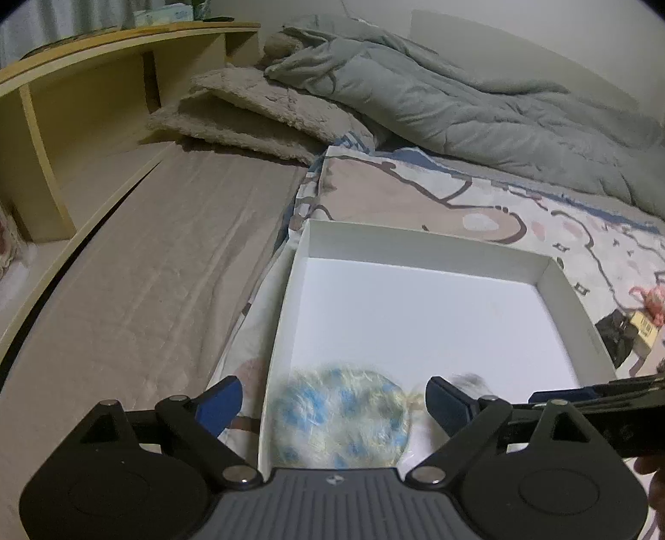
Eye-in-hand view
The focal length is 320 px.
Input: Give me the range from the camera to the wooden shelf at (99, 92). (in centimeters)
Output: 55.7
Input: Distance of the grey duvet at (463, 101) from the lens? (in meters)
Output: 0.712
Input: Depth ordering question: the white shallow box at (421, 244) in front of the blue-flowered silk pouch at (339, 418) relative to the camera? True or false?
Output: false
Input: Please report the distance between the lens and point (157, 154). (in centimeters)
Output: 57.0
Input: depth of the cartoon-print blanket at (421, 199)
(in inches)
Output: 20.0
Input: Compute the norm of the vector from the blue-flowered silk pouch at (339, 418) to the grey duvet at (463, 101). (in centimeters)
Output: 83.0
